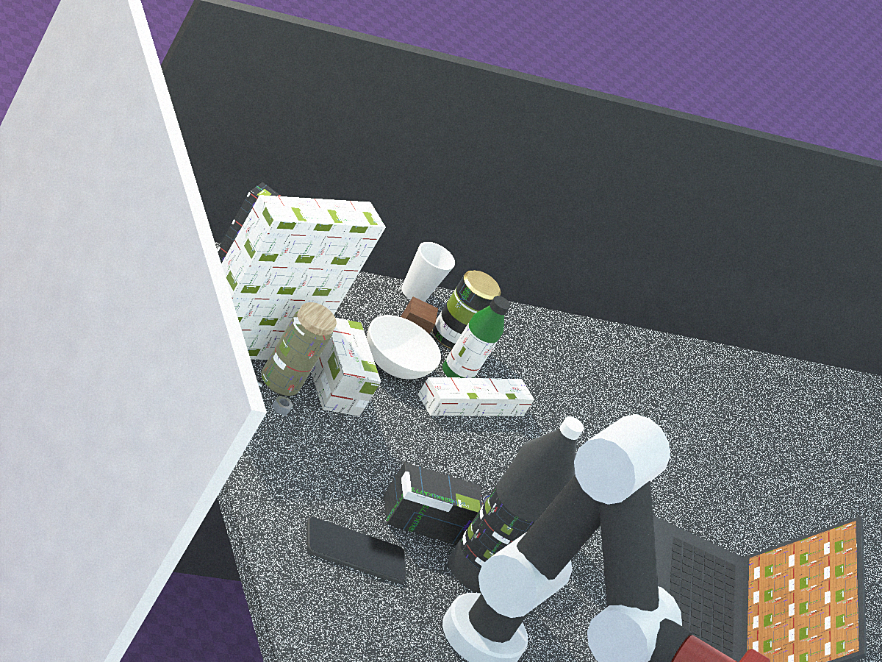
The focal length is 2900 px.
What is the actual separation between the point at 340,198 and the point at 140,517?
1306 millimetres

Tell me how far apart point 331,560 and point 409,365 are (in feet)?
1.726

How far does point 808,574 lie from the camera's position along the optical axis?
4.459m

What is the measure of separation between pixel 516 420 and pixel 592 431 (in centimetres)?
14.8

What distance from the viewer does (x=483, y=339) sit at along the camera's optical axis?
178.69 inches

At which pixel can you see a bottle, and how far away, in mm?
(517, 500), 4125 mm

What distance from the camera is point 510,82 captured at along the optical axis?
4.762 meters

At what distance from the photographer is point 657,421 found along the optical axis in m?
4.776

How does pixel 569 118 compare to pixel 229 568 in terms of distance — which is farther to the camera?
pixel 229 568

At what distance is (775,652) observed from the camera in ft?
14.263

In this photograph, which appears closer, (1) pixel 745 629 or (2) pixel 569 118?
(1) pixel 745 629

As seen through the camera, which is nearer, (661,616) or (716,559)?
(661,616)

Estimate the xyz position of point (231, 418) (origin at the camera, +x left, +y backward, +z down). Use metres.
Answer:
(0.249, -3.456, 0.104)

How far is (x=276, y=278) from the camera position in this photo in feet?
14.014

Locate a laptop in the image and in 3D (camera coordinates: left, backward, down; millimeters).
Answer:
[770, 593], at (-508, -4468, 405)

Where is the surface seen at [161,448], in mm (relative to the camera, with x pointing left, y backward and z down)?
(349, -3617, 146)

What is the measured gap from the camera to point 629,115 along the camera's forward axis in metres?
4.885

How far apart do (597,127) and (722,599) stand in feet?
2.888

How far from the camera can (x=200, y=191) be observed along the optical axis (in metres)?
4.751
